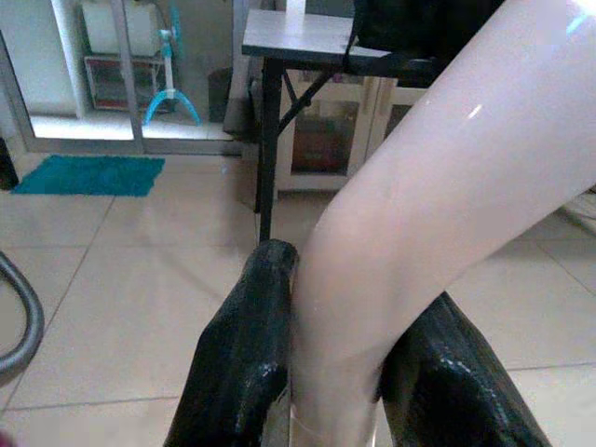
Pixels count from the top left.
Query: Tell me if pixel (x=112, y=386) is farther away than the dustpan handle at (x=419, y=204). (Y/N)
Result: Y
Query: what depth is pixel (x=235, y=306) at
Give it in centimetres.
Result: 6.1 cm
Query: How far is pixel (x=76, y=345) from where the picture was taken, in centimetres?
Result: 85.5 cm
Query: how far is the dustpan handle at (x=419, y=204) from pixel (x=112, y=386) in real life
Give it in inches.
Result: 35.9 in
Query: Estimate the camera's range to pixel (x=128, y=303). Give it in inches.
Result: 37.7 in
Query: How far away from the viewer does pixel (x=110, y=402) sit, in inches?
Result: 30.1 in
